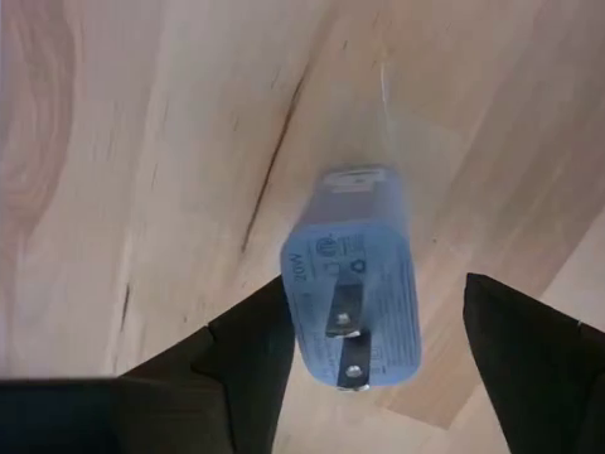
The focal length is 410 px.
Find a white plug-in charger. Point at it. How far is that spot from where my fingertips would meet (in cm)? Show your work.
Where the fingertips would meet: pixel (389, 295), depth: about 10.9 cm
White plug-in charger: pixel (347, 264), depth: about 8.4 cm
Ahead = object depth - fingertip depth = 8.4 - 10.9 = -2.5 cm
Right of the fingertips: about -1.1 cm
Down from the fingertips: about -1.1 cm
Distance = sqrt(ahead^2 + right^2 + down^2) = sqrt((-2.5)^2 + (-1.1)^2 + (-1.1)^2) = 2.9 cm
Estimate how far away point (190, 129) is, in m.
0.120
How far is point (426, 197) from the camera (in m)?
0.122
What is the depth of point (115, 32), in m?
0.112
